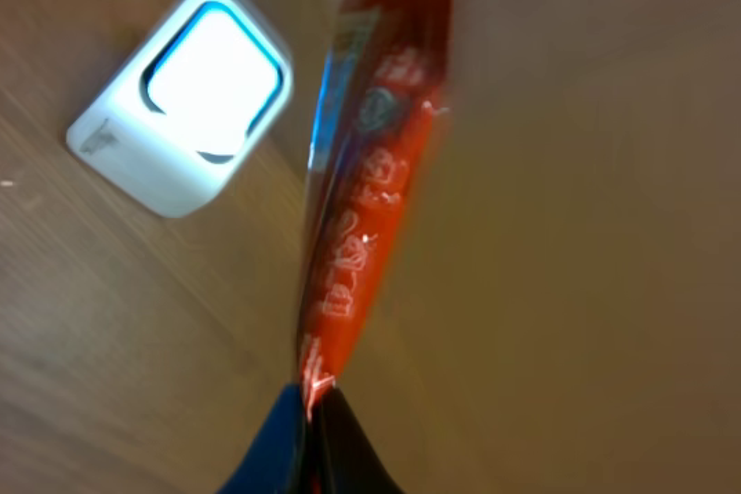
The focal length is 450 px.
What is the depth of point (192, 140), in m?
0.272
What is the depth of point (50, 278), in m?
0.264
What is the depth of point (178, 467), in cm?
30.1
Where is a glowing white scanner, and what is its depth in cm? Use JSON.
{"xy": [173, 126], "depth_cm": 26.5}
